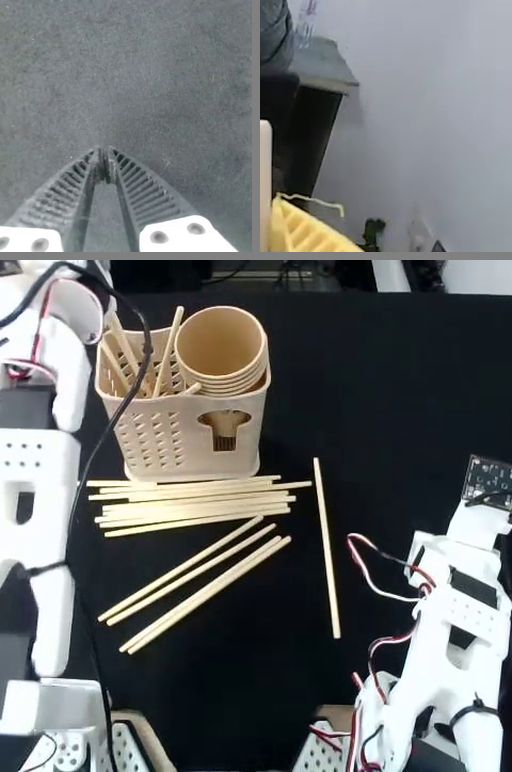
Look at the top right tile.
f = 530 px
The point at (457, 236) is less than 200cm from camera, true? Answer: Yep.
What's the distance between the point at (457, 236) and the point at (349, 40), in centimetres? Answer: Approximately 65.1cm.
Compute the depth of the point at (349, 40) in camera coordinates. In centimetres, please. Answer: Approximately 161.7cm.
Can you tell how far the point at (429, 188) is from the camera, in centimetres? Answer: Approximately 151.9cm.
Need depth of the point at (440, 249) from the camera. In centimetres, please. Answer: Approximately 141.7cm.
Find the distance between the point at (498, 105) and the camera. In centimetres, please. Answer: Approximately 129.6cm.
